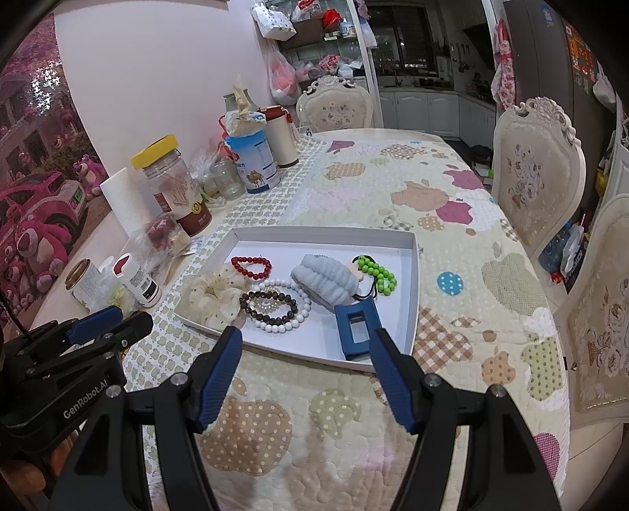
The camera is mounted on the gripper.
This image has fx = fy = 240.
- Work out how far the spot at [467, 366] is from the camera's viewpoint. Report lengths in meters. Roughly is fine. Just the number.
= 0.21
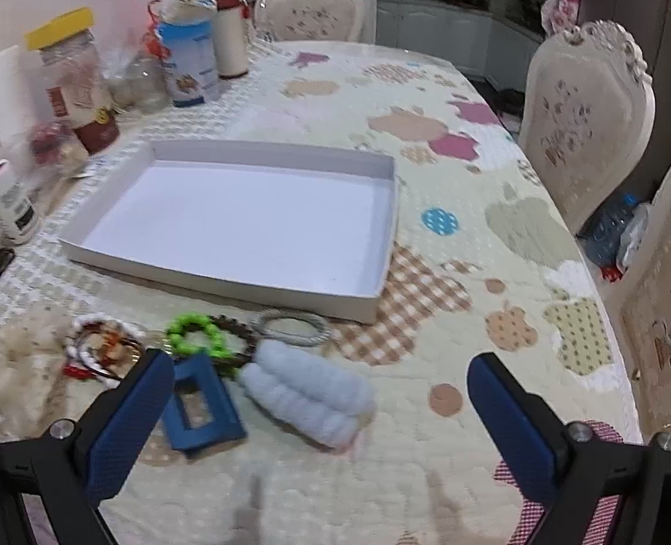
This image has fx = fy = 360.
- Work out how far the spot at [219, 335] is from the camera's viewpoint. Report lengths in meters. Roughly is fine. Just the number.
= 0.26
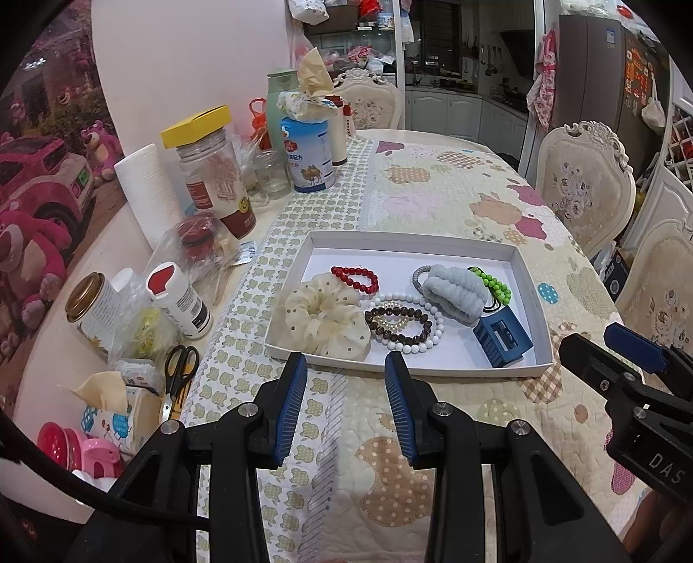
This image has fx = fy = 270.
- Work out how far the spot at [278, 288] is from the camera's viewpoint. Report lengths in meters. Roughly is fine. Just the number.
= 0.38
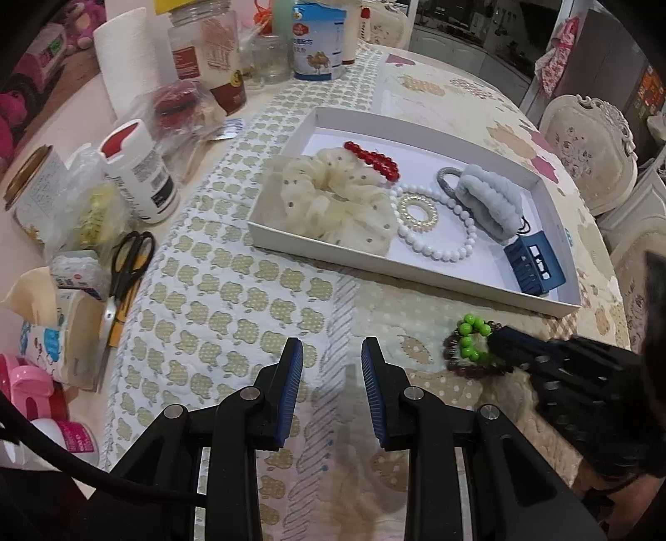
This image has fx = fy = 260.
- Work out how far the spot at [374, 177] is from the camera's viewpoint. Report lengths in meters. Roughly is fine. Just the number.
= 0.22
